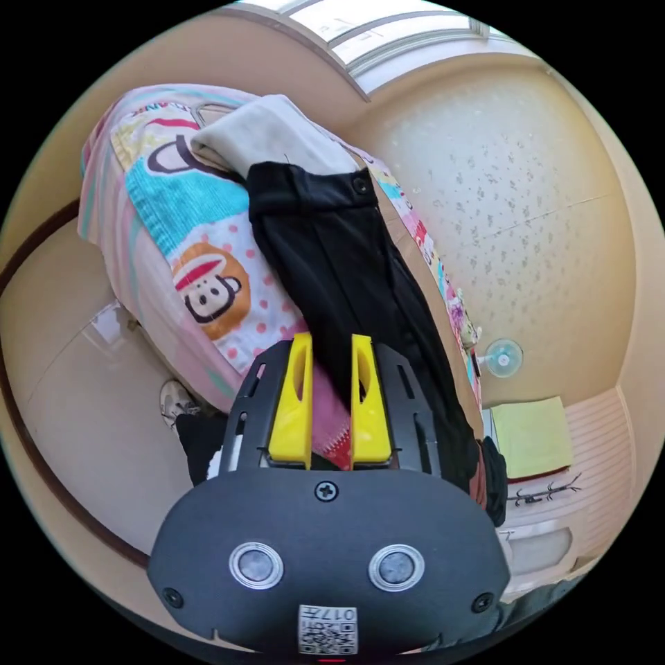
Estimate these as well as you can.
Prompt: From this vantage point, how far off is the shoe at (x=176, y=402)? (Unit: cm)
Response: roughly 55.4 cm

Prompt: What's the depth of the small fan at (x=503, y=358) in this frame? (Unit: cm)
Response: roughly 155.8 cm

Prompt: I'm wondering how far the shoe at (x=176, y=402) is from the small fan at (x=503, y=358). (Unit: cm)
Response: roughly 251.9 cm

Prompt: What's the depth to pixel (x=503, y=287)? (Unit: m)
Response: roughly 1.494 m

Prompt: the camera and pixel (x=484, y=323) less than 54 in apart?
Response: no

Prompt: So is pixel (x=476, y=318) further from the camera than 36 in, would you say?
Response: yes

